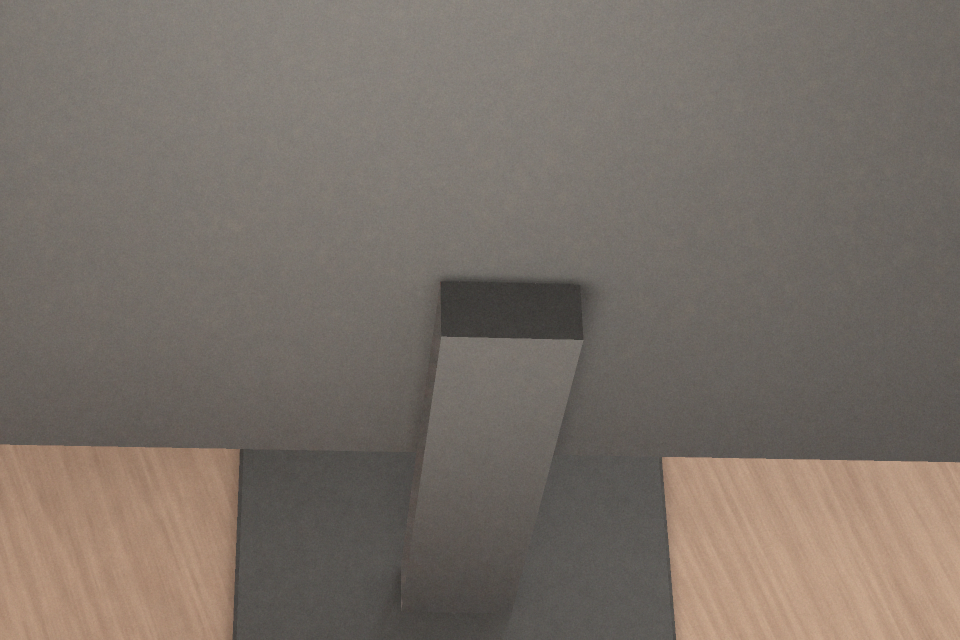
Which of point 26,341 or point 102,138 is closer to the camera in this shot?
point 102,138

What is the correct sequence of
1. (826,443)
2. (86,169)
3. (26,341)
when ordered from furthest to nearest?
(826,443), (26,341), (86,169)

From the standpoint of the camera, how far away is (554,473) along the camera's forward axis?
1067 mm

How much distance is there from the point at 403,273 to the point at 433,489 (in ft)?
0.46

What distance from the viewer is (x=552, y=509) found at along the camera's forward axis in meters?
1.06

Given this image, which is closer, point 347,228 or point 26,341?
point 347,228

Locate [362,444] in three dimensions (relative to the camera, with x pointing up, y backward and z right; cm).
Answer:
(-5.6, -92.2, -5.3)

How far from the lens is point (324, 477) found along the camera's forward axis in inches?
41.48

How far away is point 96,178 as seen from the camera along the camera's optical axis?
2.423 ft

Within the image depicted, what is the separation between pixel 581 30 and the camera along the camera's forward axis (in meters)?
0.67

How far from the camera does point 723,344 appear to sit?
0.85 m

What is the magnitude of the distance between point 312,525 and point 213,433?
145 millimetres

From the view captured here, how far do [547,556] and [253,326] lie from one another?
0.894ft

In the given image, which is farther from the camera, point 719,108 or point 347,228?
point 347,228

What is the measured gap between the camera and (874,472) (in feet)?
3.59

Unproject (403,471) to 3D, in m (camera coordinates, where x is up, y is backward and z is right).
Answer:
(-0.078, -1.059, -0.039)

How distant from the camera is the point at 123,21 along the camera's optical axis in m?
0.66

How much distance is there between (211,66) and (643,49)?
0.14m

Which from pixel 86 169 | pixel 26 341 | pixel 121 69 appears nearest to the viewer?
pixel 121 69

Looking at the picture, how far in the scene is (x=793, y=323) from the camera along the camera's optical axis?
2.754ft

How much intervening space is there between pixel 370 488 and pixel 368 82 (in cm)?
39.6

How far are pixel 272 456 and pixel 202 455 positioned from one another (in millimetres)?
38

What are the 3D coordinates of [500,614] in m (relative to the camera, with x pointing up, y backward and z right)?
(-0.146, -1.024, 0.010)
